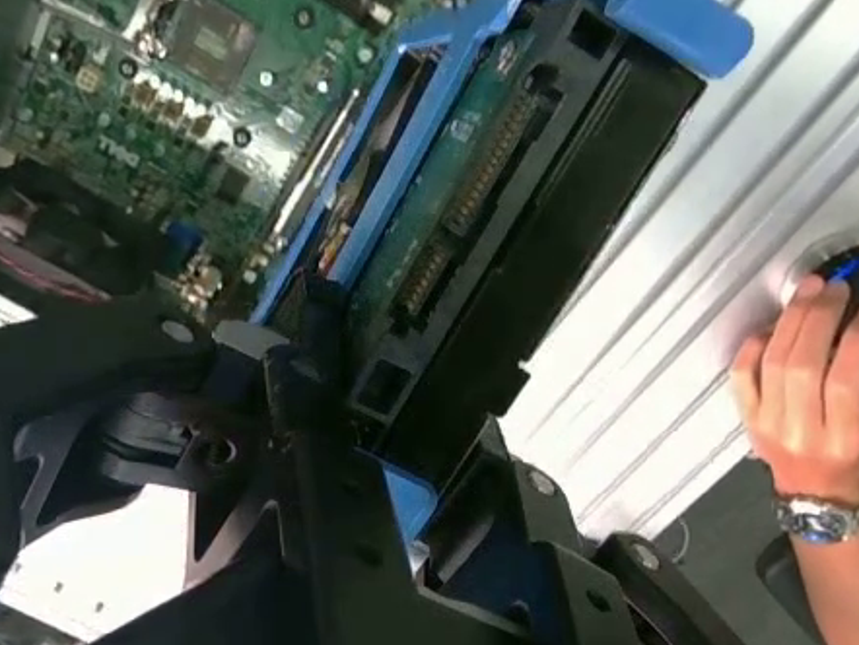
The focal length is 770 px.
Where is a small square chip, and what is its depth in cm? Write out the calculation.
Location: (212, 39)
Endpoints: (175, 24), (247, 60)
Apparent span = √((247 − 175)² + (60 − 24)²) = 80 px
Real span ≈ 4.3 cm
Depth = focal length × real span / apparent span = 770 × 4.3 / 80 = 41.4 cm
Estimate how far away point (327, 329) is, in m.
0.137
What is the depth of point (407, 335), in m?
0.121
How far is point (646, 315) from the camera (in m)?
0.506
